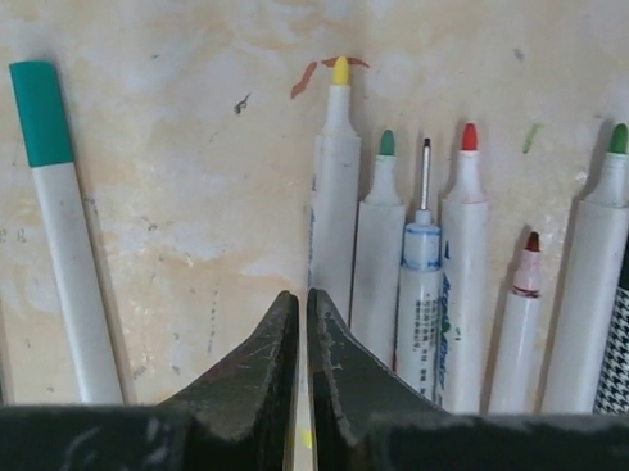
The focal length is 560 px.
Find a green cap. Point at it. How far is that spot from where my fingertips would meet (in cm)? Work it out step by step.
Where the fingertips would meet: pixel (303, 302), depth ≈ 14.9 cm
Green cap: pixel (40, 107), depth ≈ 16.2 cm
Forward = object depth − fingertip depth = 16.2 − 14.9 = 1.3 cm
Right of the fingertips ≈ -7.8 cm
Down from the fingertips ≈ -5.5 cm
Total distance = √(forward² + right² + down²) = √(1.3² + (-7.8)² + (-5.5)²) = 9.6 cm
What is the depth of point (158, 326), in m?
0.177
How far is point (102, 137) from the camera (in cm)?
16.8
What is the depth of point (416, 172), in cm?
15.4
